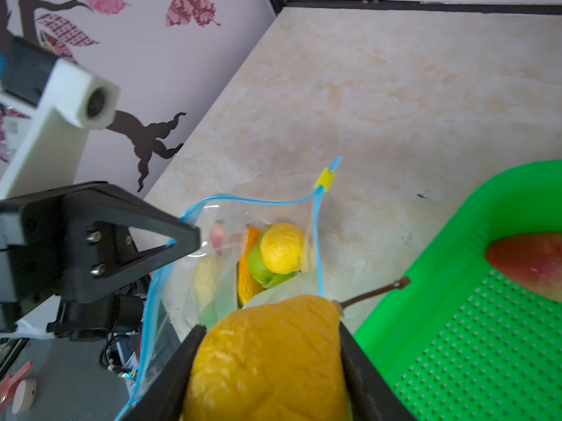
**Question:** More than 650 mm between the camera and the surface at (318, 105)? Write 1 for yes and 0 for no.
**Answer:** 0

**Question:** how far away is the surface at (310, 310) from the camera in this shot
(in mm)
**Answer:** 85 mm

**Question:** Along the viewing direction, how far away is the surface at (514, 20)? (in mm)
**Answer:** 350 mm

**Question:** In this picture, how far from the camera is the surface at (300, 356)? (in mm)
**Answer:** 72 mm

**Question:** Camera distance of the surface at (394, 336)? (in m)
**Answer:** 0.243 m

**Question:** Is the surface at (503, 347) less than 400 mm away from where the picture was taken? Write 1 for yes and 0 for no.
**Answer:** 1

